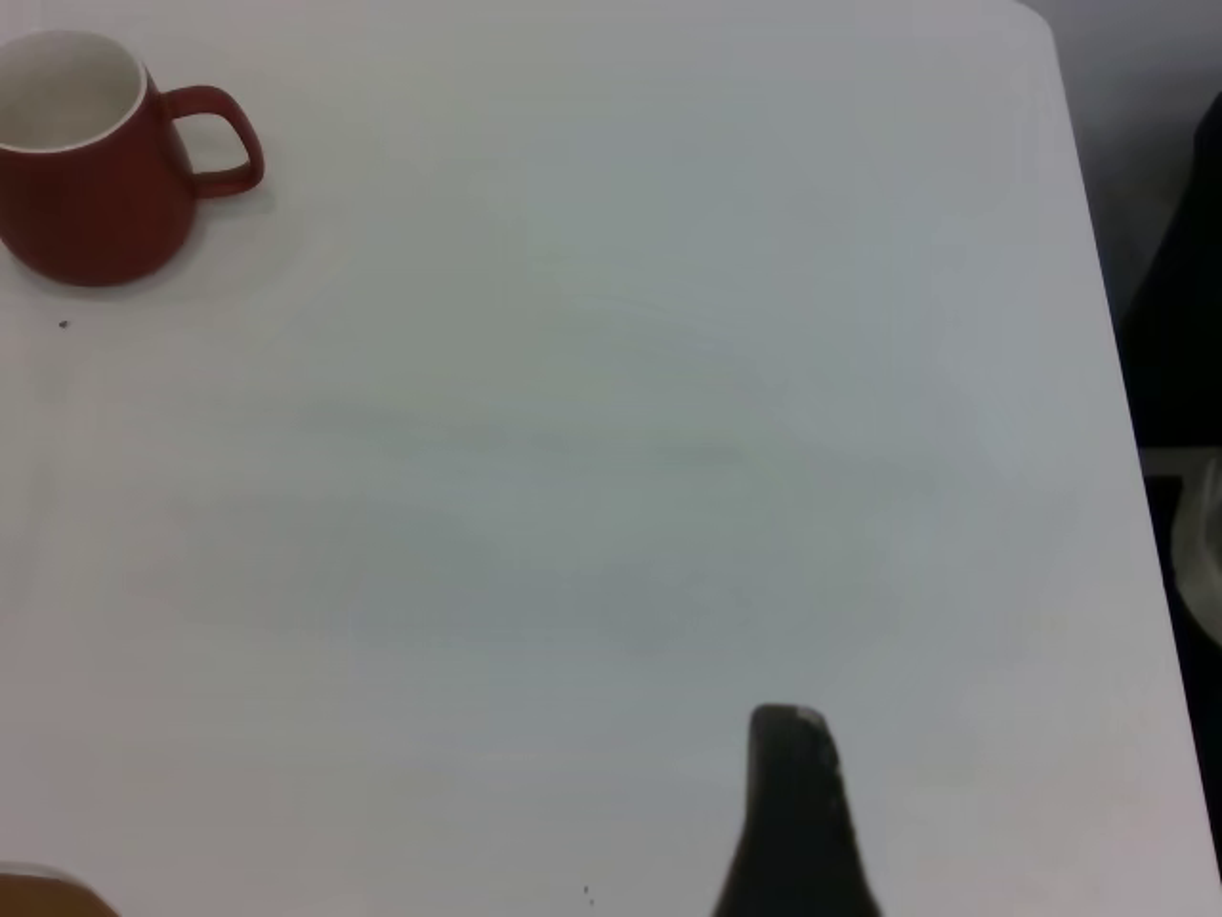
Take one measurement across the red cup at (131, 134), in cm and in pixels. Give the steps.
True size ≈ 10.1 cm
Edges: (131, 54), (131, 279)
Size in pixels = 279 − 54 = 225 px
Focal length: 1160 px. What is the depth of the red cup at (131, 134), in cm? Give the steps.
Depth = focal length × true size / size in pixels = 1160 × 10.1 / 225 = 52.1 cm
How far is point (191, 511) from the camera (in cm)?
50.5
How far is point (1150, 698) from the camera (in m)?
0.488
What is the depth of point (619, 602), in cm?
49.5
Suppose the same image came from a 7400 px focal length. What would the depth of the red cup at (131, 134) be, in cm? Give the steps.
Depth = focal length × true size / size in pixels = 7400 × 10.1 / 225 = 332.2 cm
